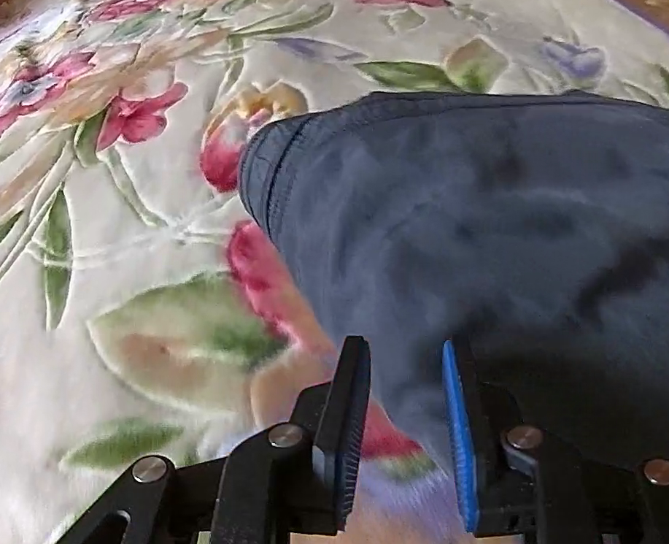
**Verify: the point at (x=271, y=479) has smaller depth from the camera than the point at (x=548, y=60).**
yes

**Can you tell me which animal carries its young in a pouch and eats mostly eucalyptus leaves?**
The koala

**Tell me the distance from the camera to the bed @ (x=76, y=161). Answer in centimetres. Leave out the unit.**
33.0

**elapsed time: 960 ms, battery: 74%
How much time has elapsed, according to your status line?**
The elapsed time is 960 ms.

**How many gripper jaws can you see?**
You can see two gripper jaws.

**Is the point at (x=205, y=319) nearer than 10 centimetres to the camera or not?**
no

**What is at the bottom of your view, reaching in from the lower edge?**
A black gripper's jaws

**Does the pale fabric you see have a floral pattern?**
Yes, the pale fabric has a floral pattern.

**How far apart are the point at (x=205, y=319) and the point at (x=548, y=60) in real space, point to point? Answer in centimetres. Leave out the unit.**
40.0

